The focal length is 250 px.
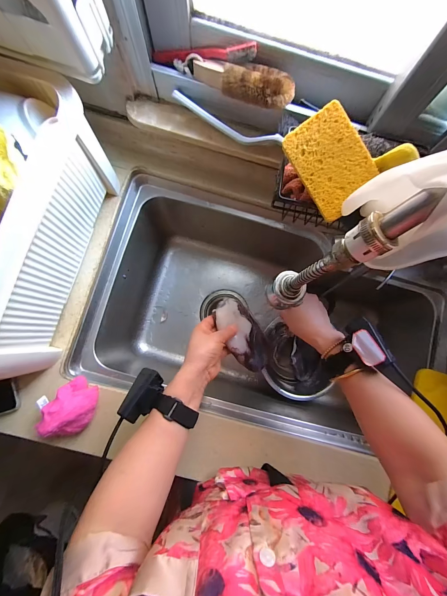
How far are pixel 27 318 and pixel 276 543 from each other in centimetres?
41.7

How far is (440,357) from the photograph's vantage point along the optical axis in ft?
1.685

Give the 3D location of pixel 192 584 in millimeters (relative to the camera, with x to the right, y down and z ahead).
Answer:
(-23, 220, 186)

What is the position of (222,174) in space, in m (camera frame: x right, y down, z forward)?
(-0.001, -0.251, 0.533)

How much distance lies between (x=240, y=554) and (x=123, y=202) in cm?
55.8

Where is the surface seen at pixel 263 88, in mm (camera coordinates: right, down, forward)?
(56, -287, 360)

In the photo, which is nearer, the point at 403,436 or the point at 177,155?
the point at 403,436

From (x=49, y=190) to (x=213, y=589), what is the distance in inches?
17.32

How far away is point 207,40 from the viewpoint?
0.397 m

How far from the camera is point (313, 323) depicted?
0.386 meters

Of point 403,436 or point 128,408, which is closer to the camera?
point 403,436

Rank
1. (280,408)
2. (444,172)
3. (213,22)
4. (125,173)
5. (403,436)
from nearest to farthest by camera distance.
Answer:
(444,172) < (403,436) < (213,22) < (125,173) < (280,408)

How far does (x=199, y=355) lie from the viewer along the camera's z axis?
14.44 inches

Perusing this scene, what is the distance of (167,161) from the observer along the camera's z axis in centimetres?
53.2

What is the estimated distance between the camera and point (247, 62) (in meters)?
0.385

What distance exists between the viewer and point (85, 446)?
0.440m

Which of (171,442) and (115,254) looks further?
(115,254)

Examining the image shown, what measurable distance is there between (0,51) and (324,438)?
75.7cm

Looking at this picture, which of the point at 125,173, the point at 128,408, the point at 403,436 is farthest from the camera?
the point at 125,173

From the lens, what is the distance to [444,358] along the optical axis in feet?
1.666

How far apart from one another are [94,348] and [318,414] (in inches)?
21.13

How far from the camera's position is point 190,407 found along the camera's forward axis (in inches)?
13.44

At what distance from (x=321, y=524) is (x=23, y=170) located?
49.7 cm
